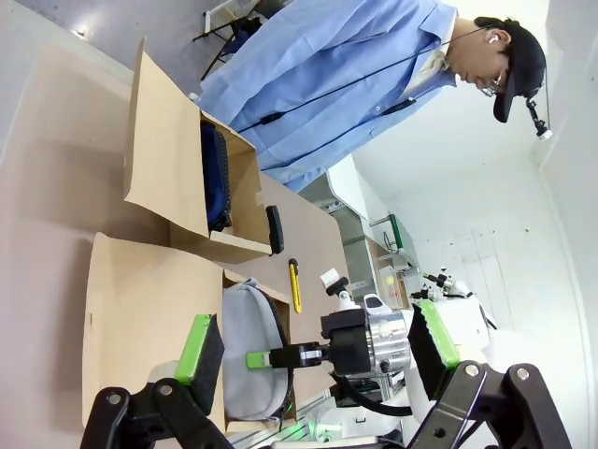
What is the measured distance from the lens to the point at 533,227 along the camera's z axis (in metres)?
2.79

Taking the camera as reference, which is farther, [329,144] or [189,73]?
[189,73]

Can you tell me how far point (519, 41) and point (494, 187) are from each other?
2.99 metres

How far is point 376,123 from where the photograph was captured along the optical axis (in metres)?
0.80

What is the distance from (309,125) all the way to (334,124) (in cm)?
5.9

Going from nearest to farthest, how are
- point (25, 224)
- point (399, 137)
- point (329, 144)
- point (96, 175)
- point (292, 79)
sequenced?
point (25, 224) → point (96, 175) → point (292, 79) → point (329, 144) → point (399, 137)

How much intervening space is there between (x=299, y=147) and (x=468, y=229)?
9.351ft

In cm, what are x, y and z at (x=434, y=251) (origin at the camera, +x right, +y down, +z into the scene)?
(136.7, 21.9, 324.4)

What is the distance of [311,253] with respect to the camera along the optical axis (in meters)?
1.02

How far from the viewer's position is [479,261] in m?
2.97

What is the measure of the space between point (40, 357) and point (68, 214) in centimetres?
18.3

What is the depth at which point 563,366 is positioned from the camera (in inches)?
87.63

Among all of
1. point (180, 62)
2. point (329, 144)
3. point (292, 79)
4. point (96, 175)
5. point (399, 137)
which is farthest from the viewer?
point (399, 137)

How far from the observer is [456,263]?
3.09 m

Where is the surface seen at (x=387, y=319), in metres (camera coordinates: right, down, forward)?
(0.123, 0.125, 0.448)

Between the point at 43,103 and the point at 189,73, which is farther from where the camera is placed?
the point at 189,73

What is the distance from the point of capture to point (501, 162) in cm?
311.8

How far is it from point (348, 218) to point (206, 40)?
1.82 m

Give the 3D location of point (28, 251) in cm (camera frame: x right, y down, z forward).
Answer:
(-31.0, 2.5, 30.0)

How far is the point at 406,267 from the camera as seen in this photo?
2515 millimetres

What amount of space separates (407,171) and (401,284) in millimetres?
1393

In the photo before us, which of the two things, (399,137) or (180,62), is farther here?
(399,137)

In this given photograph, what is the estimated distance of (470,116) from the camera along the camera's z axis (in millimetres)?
2663
